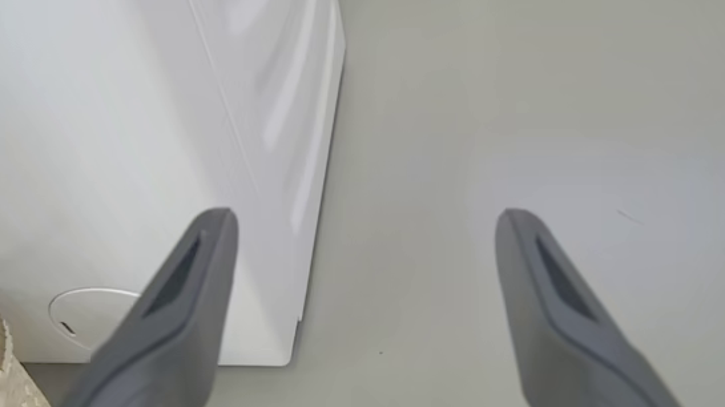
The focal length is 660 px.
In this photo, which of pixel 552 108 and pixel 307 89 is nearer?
pixel 307 89

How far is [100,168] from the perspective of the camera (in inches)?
12.58

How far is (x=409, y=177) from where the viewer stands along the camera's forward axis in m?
0.597

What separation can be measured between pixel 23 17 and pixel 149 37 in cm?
5.1

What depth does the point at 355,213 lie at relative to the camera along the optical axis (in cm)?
57.6

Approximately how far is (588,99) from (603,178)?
0.353ft

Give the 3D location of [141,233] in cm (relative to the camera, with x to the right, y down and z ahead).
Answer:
(-12.0, 1.7, 35.8)

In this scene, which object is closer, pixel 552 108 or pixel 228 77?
pixel 228 77

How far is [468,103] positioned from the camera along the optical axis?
0.654 m

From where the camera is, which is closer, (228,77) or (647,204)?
(228,77)

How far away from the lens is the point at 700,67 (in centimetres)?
63.5

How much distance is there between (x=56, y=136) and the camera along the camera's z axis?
30.5cm

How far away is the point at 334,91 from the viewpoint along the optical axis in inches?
25.41

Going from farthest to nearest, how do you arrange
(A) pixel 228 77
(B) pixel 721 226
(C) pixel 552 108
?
(C) pixel 552 108 > (B) pixel 721 226 > (A) pixel 228 77

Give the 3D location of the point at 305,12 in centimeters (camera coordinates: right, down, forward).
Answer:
(-4.6, -15.5, 51.6)

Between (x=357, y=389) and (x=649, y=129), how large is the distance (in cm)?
35.0

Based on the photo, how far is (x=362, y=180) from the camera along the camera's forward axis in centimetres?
60.1

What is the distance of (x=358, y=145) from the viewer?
0.630 m

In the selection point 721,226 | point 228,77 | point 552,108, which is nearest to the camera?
point 228,77

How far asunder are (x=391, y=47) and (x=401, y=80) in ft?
0.215

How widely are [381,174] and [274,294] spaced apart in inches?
8.04

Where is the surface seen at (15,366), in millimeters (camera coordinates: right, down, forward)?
(-209, 98, 398)

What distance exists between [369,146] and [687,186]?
0.278 meters
